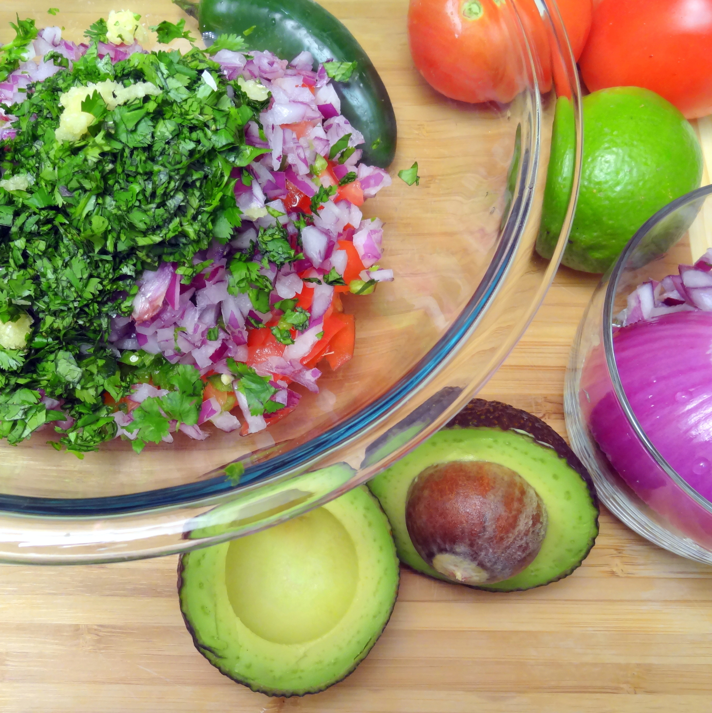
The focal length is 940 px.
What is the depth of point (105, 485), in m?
0.28
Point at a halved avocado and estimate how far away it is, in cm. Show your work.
Location: (518, 456)
Edges: (398, 461), (597, 516)
Size in the image = √((597 - 398)² + (516 - 461)²) = 206 px
Physical size ≈ 6.8 cm
Distance = focal length × physical size / size in the image = 940 × 6.8 / 206 = 31.0 cm
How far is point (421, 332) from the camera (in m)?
0.29
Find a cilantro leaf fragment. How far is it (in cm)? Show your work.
Location: (254, 388)
Edges: (230, 357), (272, 412)
Size in the image = √((272 - 230)² + (412 - 357)²) = 69 px
Physical size ≈ 2.1 cm
Distance = focal length × physical size / size in the image = 940 × 2.1 / 69 = 28.6 cm
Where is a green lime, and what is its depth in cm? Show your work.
Location: (616, 172)
Edges: (562, 262), (662, 98)
Size in the image = √((662 - 562)² + (262 - 98)²) = 192 px
Physical size ≈ 6.5 cm
Distance = focal length × physical size / size in the image = 940 × 6.5 / 192 = 31.8 cm
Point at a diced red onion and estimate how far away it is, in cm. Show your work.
Location: (152, 292)
Edges: (136, 321), (167, 262)
Size in the image = √((167 - 136)² + (321 - 262)²) = 67 px
Physical size ≈ 2.0 cm
Distance = focal length × physical size / size in the image = 940 × 2.0 / 67 = 28.1 cm
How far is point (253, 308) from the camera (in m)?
0.29
